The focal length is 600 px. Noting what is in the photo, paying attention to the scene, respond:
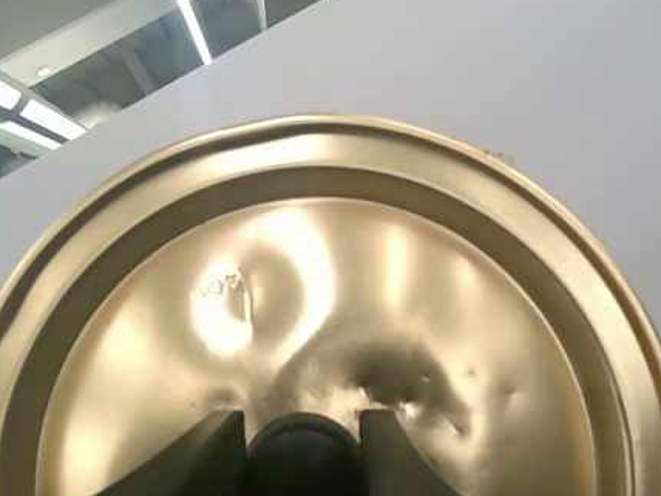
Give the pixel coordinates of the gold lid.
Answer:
(328, 336)

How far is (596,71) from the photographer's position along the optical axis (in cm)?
42.0

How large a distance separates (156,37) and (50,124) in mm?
515

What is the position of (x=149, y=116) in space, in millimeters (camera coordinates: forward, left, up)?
(400, 116, 84)

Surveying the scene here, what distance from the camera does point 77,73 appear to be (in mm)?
1960

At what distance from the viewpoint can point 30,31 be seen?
1716 millimetres

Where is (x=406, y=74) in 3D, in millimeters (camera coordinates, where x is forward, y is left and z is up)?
(415, -53, 117)

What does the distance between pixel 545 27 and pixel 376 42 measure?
123 mm

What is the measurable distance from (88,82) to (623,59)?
1.864 meters

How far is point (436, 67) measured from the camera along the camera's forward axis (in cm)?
41.6

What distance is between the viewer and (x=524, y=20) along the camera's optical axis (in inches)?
16.66

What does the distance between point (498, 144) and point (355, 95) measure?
10.3 centimetres

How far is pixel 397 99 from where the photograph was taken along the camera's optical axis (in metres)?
0.412

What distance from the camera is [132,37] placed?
1.968 m

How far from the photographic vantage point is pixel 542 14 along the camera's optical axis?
42.4 cm
